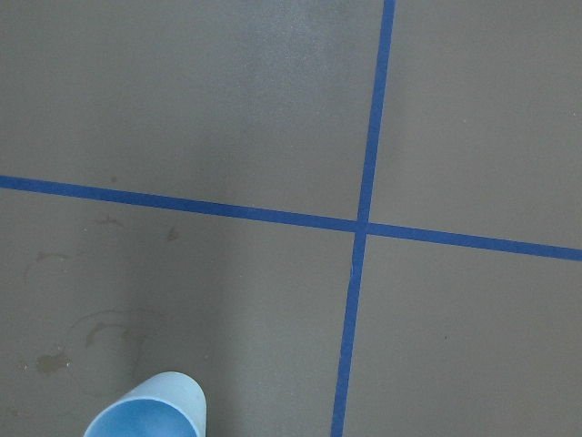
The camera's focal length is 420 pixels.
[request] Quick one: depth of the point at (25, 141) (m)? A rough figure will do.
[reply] 0.34 m
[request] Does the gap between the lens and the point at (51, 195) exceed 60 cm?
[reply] no
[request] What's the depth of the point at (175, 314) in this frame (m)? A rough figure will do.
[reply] 0.34 m
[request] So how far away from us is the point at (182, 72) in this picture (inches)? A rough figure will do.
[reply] 14 in
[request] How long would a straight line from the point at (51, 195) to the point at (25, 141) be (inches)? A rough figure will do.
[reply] 2 in
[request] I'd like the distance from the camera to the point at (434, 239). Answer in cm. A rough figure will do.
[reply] 36 cm
